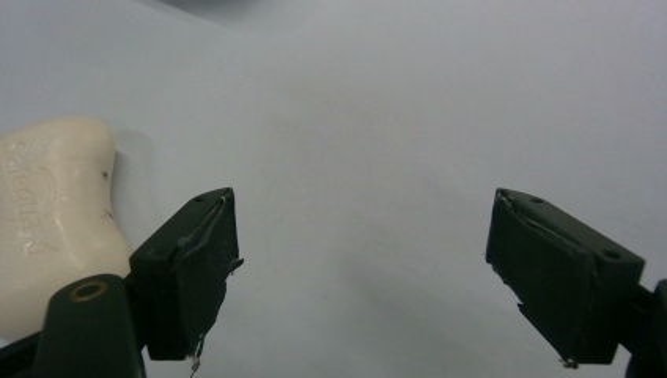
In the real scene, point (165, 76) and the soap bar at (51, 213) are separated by 0.11 m, point to point.
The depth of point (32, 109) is 0.19 m.
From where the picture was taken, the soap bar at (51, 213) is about 0.13 m away.
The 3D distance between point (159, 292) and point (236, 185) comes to 0.11 m.
